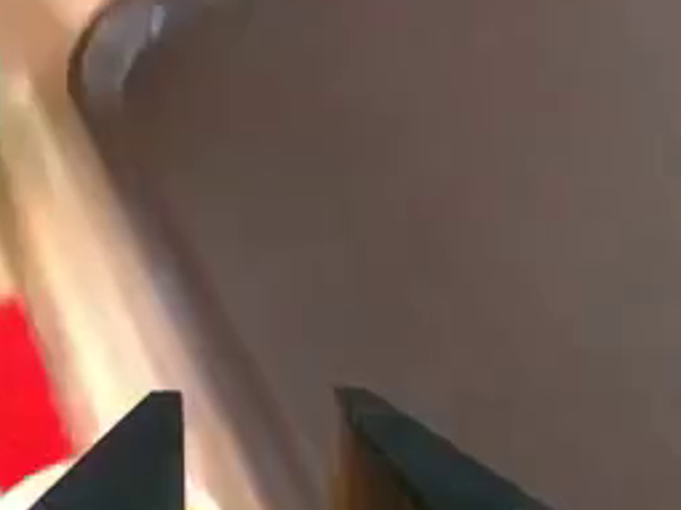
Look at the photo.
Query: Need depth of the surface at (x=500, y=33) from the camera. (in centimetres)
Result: 42.4 centimetres.
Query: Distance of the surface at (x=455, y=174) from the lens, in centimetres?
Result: 38.5 centimetres.
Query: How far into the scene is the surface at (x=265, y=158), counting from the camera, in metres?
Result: 0.398 metres.
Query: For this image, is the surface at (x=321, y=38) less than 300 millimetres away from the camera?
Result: No.
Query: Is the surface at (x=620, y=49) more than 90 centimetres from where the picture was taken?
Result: No.
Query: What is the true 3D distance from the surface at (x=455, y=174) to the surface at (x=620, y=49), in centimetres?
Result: 9.6 centimetres.
